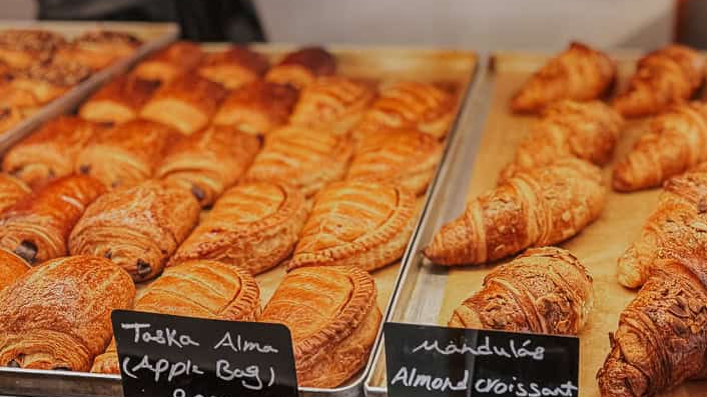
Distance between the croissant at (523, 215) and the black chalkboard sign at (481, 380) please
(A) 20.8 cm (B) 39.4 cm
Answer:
(A)
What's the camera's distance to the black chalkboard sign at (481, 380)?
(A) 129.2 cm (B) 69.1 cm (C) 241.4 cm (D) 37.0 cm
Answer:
(B)
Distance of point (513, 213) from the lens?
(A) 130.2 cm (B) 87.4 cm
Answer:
(B)
